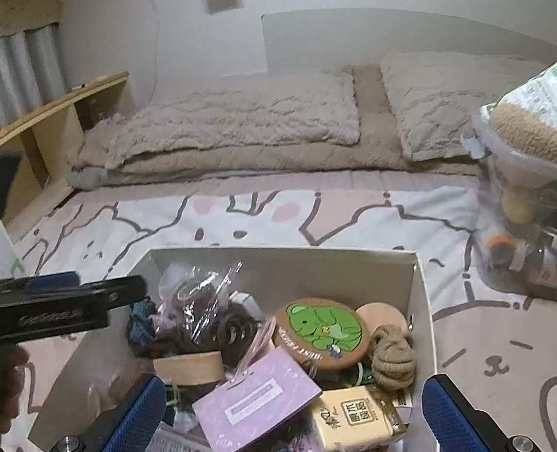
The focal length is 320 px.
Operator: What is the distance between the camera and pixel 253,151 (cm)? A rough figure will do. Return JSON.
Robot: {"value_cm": 74}
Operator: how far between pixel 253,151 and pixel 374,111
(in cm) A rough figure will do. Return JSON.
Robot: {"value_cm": 36}
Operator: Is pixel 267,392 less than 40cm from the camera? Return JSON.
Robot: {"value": true}
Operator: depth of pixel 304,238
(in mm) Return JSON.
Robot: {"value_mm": 505}
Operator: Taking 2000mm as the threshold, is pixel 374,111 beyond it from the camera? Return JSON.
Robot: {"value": false}
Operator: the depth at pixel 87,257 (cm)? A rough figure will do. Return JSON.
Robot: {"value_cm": 56}
